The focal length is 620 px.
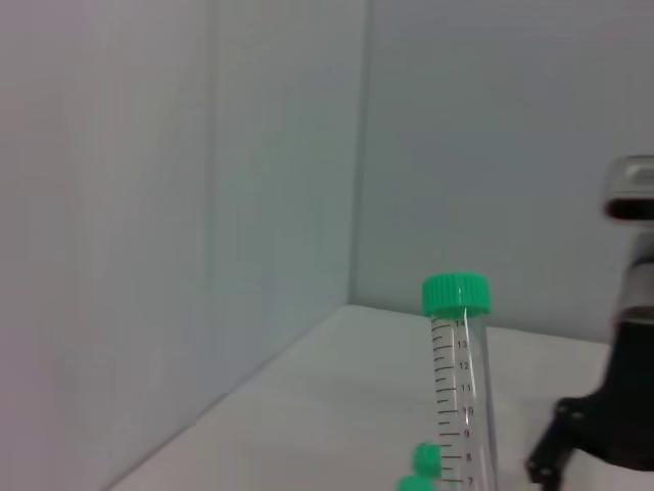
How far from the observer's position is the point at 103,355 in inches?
18.79

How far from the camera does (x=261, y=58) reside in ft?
2.016

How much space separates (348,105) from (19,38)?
51.8 cm

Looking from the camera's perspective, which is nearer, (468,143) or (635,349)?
(635,349)

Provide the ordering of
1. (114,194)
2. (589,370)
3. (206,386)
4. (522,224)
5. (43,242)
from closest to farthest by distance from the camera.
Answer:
(43,242) < (114,194) < (206,386) < (589,370) < (522,224)

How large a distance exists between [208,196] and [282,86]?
16.7 centimetres

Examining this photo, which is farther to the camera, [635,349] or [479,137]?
[479,137]

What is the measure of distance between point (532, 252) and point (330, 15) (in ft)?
1.336

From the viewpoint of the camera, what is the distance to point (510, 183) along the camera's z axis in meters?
0.837

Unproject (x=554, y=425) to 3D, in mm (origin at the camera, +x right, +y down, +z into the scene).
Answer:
(148, 112, 397)

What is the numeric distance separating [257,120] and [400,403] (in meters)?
0.329

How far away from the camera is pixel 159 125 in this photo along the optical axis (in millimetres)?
493

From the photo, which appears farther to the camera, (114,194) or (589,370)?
(589,370)

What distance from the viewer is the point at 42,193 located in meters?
0.401

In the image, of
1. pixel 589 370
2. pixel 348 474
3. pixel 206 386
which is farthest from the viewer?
pixel 589 370

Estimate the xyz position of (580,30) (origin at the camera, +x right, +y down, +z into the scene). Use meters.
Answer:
(0.318, -0.266, 0.767)

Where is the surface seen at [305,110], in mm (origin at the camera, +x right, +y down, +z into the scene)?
(-17, -159, 720)

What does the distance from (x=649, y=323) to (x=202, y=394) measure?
0.400 meters

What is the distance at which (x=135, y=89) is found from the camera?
462mm

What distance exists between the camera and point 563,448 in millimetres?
385

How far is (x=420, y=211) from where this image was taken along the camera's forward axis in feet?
2.914

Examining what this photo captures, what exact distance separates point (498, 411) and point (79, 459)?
1.331ft

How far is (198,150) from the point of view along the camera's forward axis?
1.788 feet
